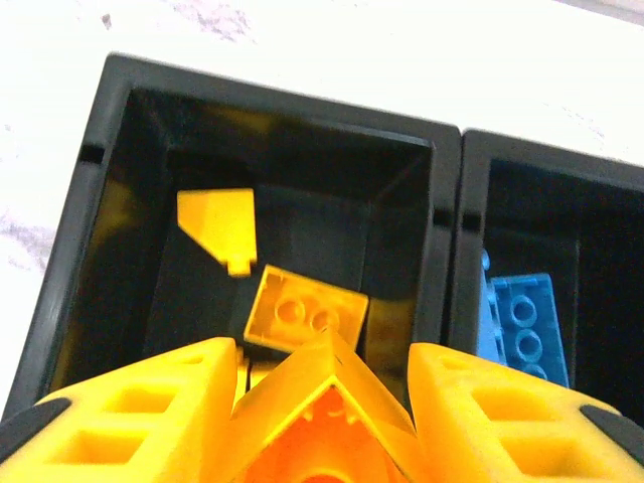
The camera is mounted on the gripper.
- I need the width of the yellow wedge. Tell me briefly.
- Somewhere near 1.2 inches.
- Which of the tilted yellow block and the yellow sloped brick is at the front, depth-wise? Tell me briefly.
- The yellow sloped brick is closest.
